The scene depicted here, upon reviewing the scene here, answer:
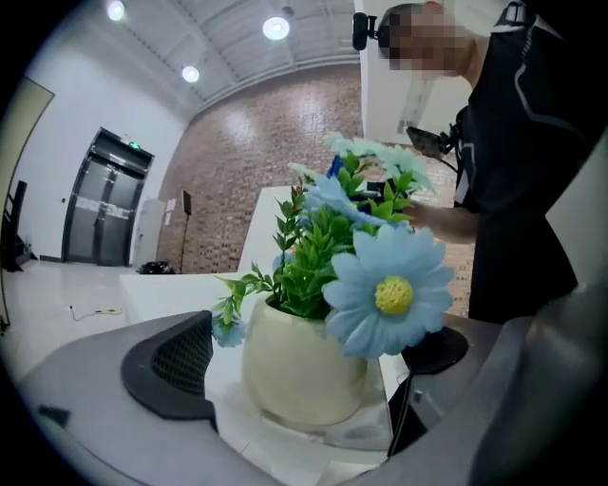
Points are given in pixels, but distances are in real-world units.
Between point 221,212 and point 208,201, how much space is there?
0.475 m

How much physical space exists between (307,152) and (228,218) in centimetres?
152.4

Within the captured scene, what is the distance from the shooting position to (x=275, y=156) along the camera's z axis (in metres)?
1.973

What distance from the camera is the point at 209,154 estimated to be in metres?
2.473

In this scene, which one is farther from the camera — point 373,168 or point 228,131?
point 228,131

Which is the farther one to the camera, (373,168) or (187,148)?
(187,148)

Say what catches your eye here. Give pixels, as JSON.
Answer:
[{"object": "cream flower pot", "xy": [302, 365]}]

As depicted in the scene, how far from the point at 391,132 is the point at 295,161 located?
1.335 m

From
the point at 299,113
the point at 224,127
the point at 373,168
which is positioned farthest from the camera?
the point at 224,127

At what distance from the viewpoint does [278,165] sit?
1925 millimetres

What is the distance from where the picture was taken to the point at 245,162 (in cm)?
211.3

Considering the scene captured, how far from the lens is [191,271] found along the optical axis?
2120 millimetres

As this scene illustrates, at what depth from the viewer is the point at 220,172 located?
88.63 inches

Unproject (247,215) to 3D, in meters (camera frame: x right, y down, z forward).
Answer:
(-0.845, -0.365, 1.936)

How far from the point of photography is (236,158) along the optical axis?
2195 mm

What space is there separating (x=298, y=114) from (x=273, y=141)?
0.712 m

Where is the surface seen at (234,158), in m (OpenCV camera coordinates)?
(-1.313, -1.510, 2.216)

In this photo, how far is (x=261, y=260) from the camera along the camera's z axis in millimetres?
1542
